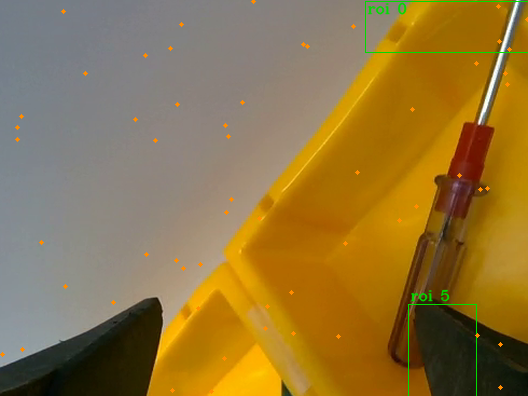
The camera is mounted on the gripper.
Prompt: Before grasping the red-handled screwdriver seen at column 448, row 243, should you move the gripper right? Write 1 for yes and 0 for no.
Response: 1

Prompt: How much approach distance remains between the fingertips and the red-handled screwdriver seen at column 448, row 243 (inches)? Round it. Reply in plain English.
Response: Roughly 2 inches.

